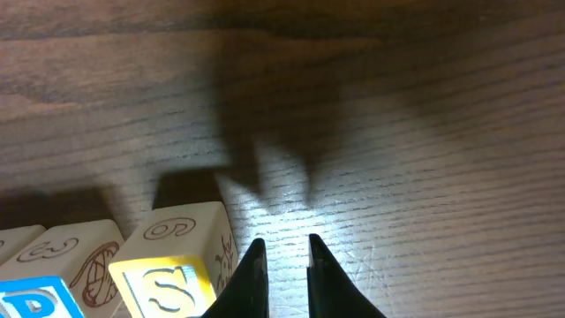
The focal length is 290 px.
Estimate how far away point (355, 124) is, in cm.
9.7
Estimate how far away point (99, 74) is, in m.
0.094
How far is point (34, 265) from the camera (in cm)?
9.3
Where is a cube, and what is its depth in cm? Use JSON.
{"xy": [173, 264], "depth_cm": 8.5}
